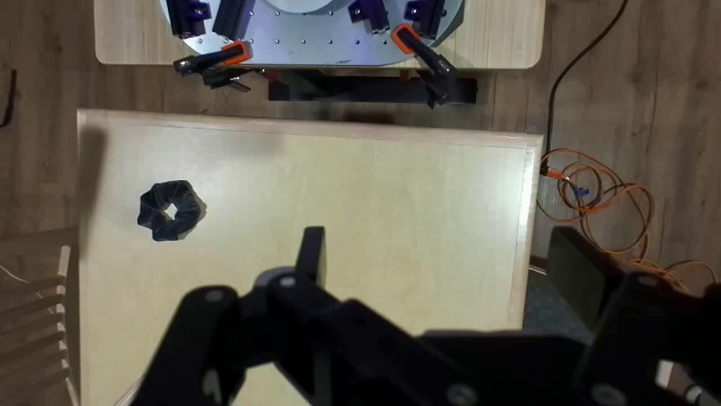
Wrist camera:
Depth estimate for the spot at pixel (x=489, y=106), please. [meters] Digits only. 1.36
Distance from camera to the spot at pixel (x=396, y=183): does it exceed 1m? nope
The spot at pixel (x=703, y=22) and the spot at pixel (x=284, y=202): distance (meters)? Digits only. 1.43
Is the spot at pixel (x=703, y=22) further back in the scene than the spot at pixel (x=40, y=159)? nope
Is the spot at pixel (x=284, y=202) nearer than 0.4m to the camera or not? nope
